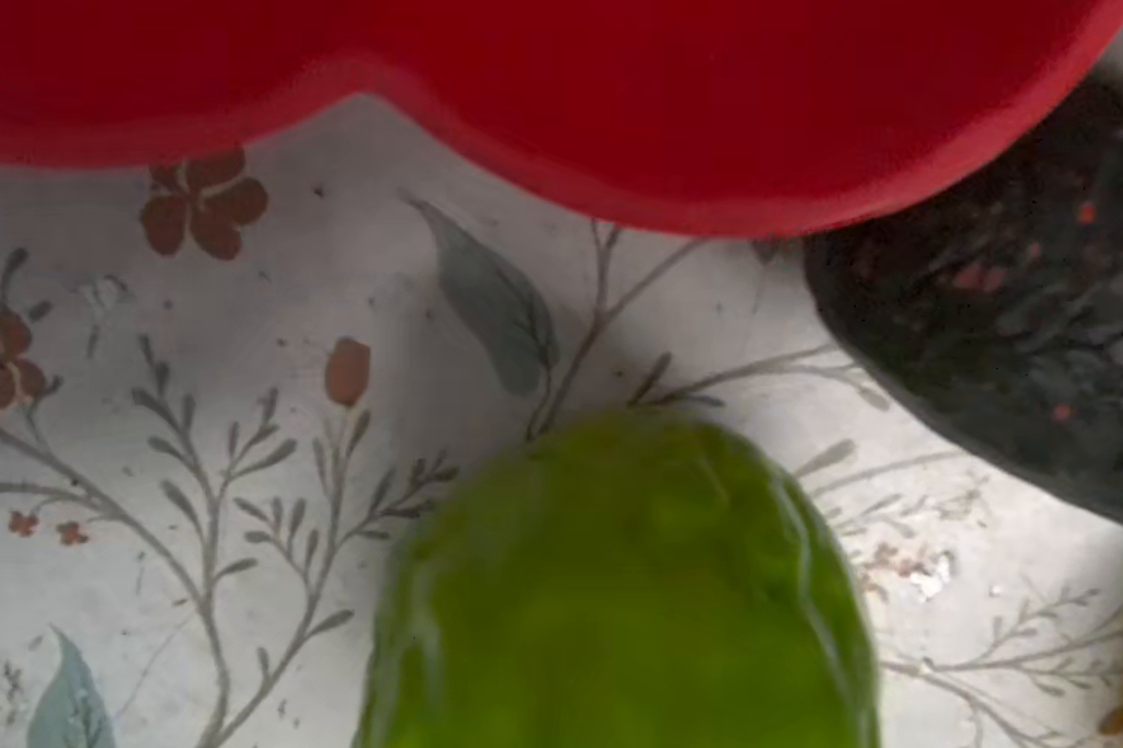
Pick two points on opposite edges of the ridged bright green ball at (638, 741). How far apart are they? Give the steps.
Actual size ≈ 5.9 cm
Edges: (353, 741), (880, 741)
Size in pixels = 880 - 353 = 527 px
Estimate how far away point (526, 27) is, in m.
0.106
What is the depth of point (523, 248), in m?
0.150
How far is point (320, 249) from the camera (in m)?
0.145
